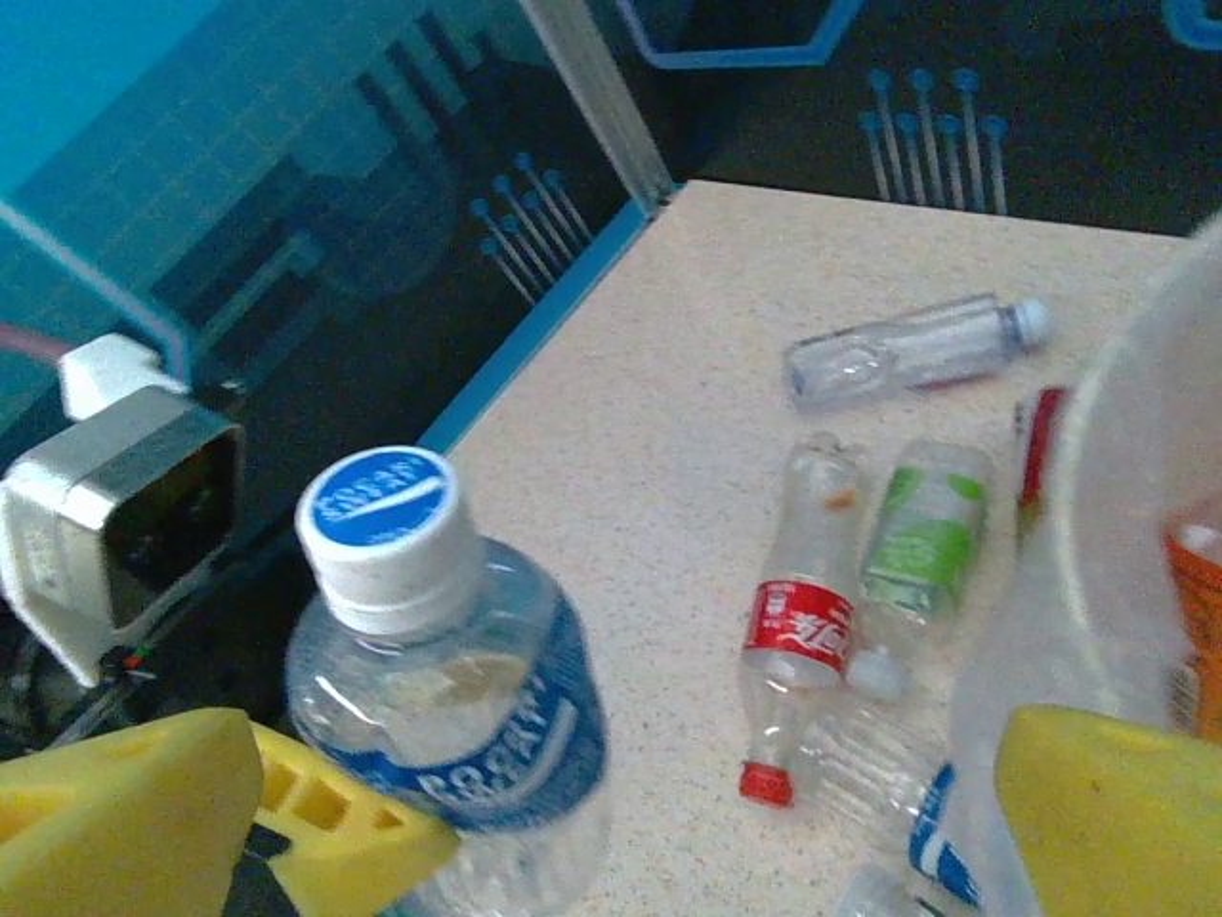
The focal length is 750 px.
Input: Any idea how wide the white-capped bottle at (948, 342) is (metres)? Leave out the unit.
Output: 0.055
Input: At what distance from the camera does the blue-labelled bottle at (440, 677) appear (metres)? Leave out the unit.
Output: 0.144
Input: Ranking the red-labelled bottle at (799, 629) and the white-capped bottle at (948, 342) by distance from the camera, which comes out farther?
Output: white-capped bottle
